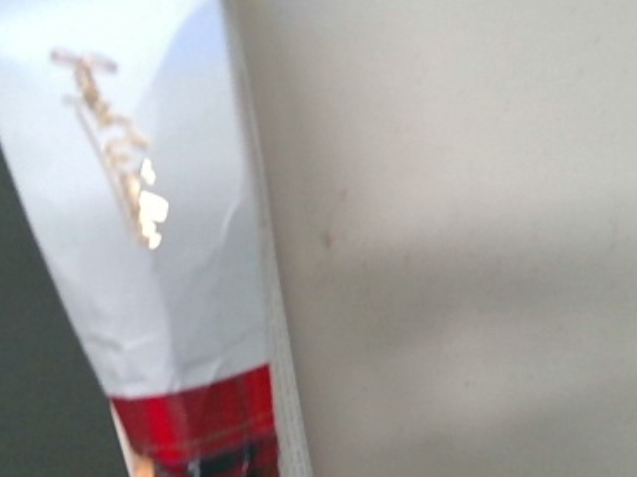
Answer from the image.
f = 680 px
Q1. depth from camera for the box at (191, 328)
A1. Roughly 0.09 m from the viewpoint.

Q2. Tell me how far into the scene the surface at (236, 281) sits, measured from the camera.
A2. The surface at (236, 281) sits about 0.09 m away.

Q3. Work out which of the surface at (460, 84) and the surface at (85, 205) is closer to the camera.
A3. the surface at (85, 205)

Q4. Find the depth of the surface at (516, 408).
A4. Somewhere near 0.20 m.

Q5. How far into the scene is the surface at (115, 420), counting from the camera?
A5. Somewhere near 0.18 m.

